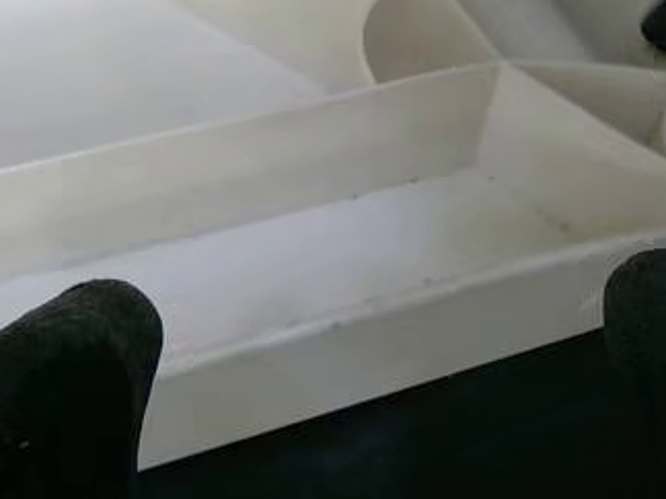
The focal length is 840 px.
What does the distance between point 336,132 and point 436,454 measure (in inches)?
2.82

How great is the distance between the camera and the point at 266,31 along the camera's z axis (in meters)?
0.24

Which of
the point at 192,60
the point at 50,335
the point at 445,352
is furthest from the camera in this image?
the point at 192,60

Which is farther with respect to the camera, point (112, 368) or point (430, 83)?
point (430, 83)

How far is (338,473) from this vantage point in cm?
17.3

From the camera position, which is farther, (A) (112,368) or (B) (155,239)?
(B) (155,239)

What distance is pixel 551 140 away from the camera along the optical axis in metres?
0.19

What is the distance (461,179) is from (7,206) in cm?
10.4

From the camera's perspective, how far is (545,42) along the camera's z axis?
0.745 ft

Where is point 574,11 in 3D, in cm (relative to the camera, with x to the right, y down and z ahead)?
(6.9, -6.8, 23.6)

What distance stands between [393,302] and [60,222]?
0.264 ft

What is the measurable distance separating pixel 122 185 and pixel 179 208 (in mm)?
15

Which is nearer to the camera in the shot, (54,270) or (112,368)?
(112,368)

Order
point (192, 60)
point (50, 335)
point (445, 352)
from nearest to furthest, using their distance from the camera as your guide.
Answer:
point (50, 335)
point (445, 352)
point (192, 60)

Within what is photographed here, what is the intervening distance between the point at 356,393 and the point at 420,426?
0.78 inches

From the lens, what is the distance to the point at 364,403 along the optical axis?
0.18 m

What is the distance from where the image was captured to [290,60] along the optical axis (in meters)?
0.23

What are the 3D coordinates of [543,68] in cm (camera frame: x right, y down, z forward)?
(4.8, -4.1, 18.8)

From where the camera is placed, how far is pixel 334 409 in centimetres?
17.8

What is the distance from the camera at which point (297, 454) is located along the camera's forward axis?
0.571 ft

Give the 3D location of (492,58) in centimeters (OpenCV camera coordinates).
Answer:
(3.7, -4.5, 19.5)

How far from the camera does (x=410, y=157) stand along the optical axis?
195 millimetres
